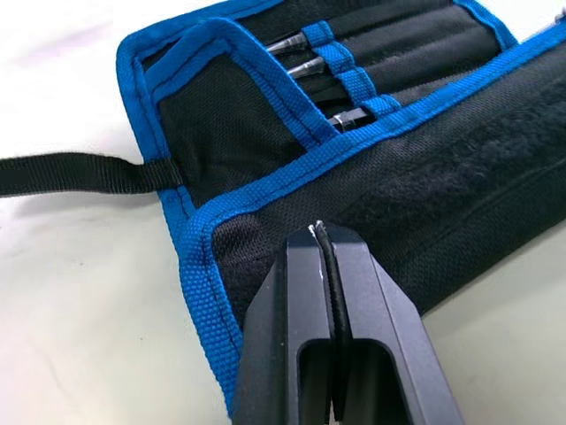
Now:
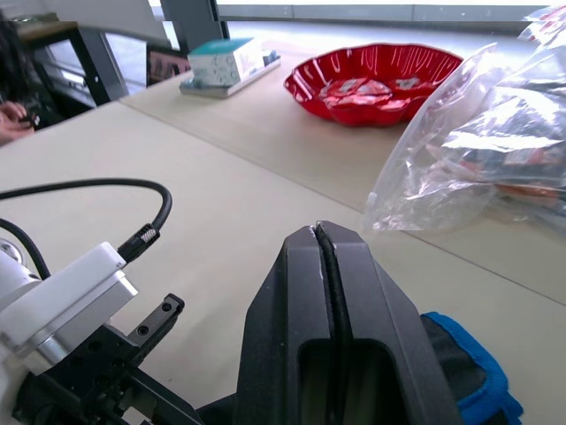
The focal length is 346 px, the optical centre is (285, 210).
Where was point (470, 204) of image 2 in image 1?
out of view
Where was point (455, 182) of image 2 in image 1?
out of view
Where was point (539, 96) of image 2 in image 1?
out of view
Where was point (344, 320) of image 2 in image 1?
on the gripper
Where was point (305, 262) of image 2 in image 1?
on the gripper
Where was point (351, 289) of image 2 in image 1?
on the gripper
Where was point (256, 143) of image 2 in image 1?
out of view
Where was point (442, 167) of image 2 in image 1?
out of view
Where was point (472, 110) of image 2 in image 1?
out of view
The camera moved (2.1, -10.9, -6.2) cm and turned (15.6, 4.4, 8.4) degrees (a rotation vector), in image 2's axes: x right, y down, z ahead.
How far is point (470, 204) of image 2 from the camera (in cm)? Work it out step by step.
In image 1: out of view, so can't triangulate
Depth by eye ≈ 25.6 cm
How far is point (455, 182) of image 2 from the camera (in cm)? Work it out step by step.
In image 1: out of view, so can't triangulate
Depth by eye ≈ 26.6 cm
